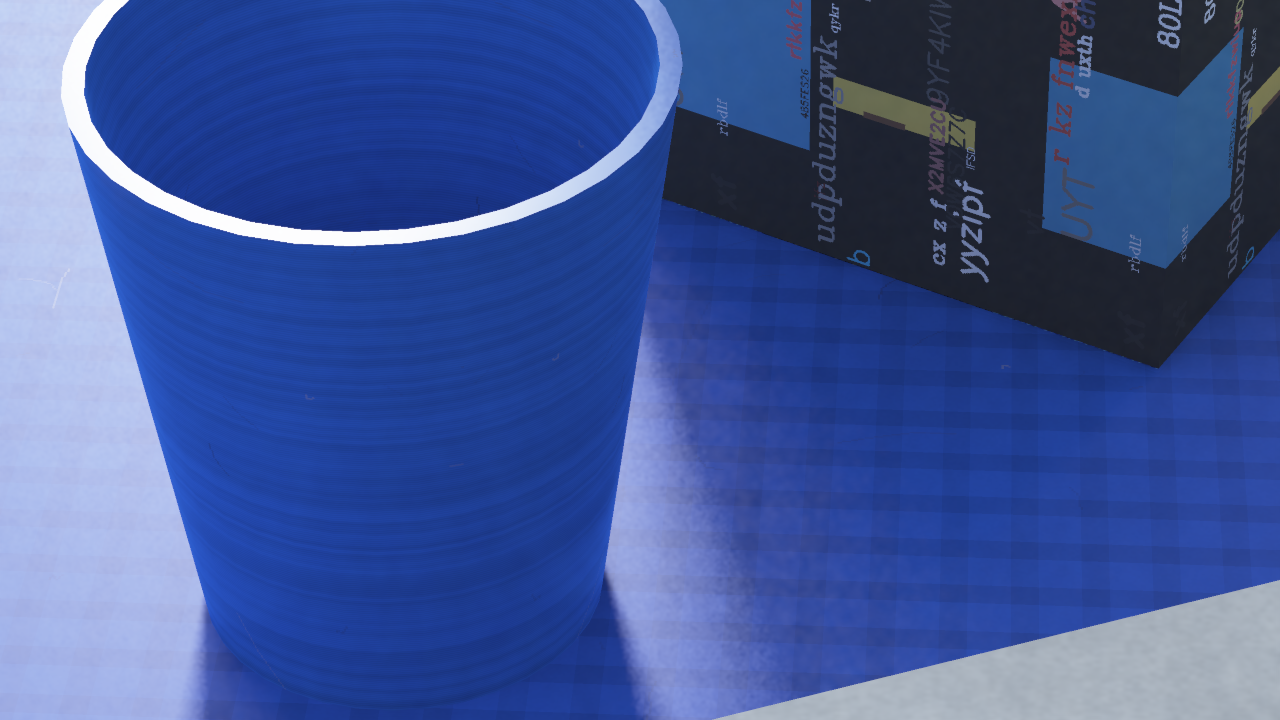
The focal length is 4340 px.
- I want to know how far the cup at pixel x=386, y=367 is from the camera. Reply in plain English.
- I'd estimate 22.0 in.
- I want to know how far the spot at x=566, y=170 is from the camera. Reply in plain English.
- I'd estimate 24.2 in.
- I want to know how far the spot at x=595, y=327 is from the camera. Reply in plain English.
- I'd estimate 22.6 in.
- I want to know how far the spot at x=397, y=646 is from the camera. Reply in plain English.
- I'd estimate 23.5 in.
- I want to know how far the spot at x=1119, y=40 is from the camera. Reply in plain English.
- I'd estimate 25.0 in.
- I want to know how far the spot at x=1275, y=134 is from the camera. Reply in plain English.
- I'd estimate 26.7 in.
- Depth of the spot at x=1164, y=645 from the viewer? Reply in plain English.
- 12.3 in, roughly.
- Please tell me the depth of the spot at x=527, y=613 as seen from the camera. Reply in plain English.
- The camera is 23.7 in from the spot at x=527, y=613.
